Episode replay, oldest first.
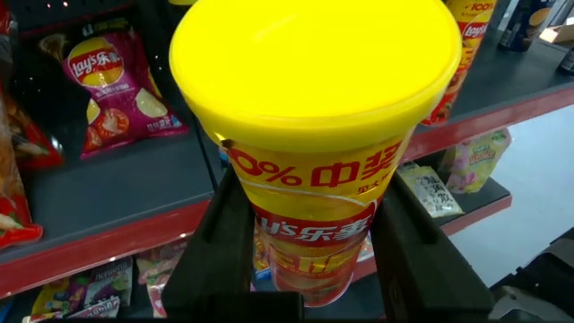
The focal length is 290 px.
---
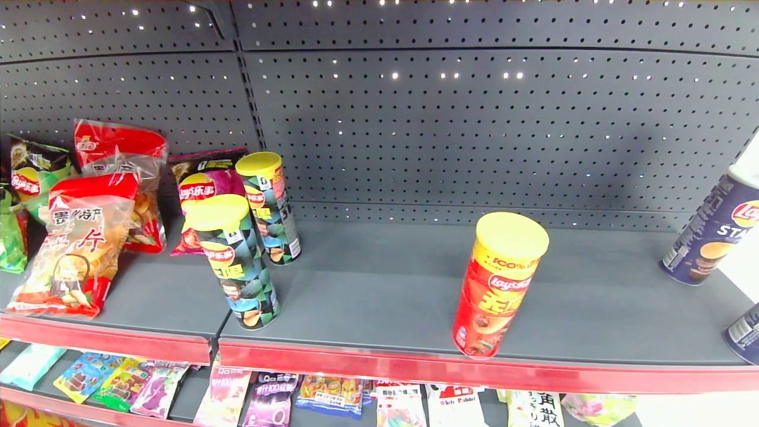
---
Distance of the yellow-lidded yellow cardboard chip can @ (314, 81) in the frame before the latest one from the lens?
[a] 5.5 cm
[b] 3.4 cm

a

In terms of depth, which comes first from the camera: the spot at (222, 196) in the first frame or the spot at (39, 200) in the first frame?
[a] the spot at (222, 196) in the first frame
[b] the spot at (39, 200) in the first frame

a

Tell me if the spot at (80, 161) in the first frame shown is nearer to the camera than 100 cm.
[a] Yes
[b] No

a

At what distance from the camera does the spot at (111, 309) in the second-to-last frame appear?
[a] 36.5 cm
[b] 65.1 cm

b

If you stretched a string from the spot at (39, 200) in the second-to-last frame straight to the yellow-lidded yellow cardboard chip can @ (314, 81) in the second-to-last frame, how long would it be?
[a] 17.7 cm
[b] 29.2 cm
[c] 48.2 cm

c

